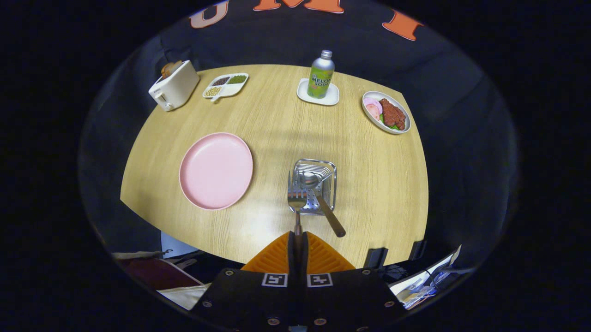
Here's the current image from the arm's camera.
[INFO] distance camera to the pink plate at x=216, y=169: 32.4 cm
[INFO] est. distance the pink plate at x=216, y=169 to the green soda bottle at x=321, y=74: 37.4 cm
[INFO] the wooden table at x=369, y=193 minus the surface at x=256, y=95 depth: -6.4 cm
